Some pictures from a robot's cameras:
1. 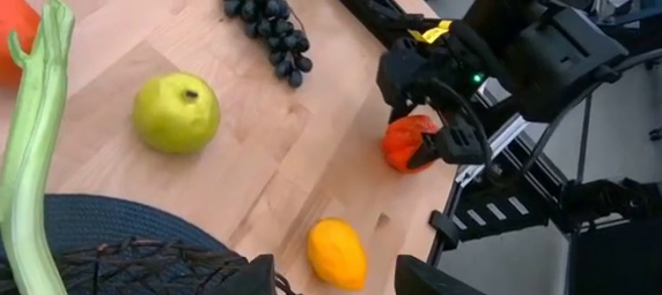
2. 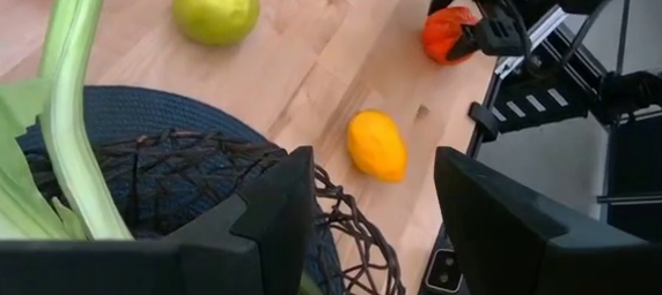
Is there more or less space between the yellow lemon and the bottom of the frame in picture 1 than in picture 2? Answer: Less.
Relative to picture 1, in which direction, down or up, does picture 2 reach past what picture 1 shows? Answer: Down.
